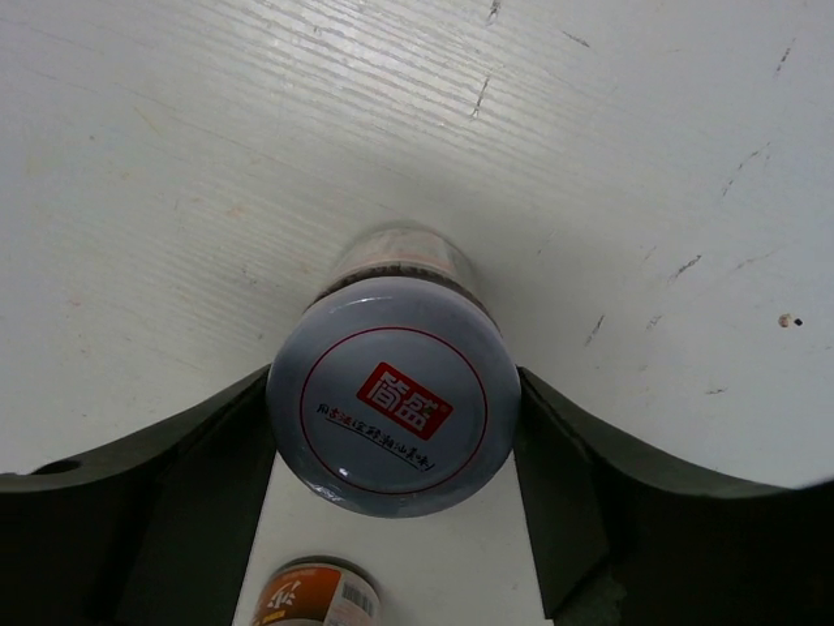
> is the red label located at <388, 391> over 26 millimeters wide
Nope.
> Please tell me how long the red label located at <388, 391> is.
Roughly 20 millimeters.
